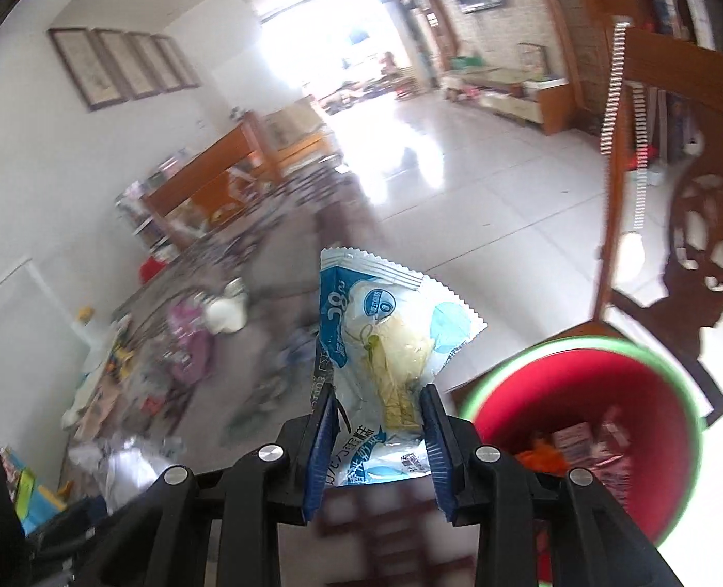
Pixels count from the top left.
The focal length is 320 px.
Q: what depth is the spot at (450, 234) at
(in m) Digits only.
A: 1.543
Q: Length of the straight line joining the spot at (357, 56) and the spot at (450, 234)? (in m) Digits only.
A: 4.296
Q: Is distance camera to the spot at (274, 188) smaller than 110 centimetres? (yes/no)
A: yes
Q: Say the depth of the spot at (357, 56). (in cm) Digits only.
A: 400.9
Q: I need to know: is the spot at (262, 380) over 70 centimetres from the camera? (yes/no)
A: no
